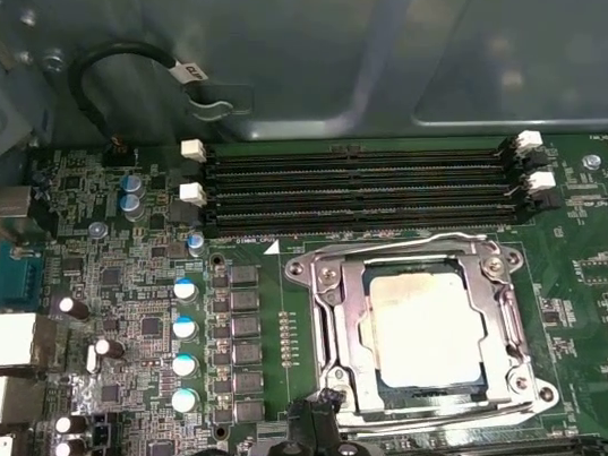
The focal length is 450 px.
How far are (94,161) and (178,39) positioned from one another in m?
0.075

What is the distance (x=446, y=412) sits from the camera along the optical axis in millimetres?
170

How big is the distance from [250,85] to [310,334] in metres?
0.104

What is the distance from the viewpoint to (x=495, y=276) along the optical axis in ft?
0.623

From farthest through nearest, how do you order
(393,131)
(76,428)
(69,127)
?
(393,131), (69,127), (76,428)

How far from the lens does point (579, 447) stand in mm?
169

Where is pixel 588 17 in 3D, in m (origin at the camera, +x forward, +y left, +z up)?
(0.163, -0.100, 0.074)

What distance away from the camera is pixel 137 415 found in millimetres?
161

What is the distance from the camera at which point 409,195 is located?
205mm

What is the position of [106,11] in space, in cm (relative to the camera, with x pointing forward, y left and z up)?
(14.2, 6.3, 6.9)

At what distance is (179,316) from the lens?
17.6 centimetres

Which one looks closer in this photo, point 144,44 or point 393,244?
point 144,44

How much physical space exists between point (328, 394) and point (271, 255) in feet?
0.200

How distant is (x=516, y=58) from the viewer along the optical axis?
0.180m

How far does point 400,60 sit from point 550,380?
14.1 centimetres

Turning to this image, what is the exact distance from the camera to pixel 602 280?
201mm

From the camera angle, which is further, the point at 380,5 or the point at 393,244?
the point at 393,244

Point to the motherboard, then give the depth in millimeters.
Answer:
[127, 319], 174 millimeters
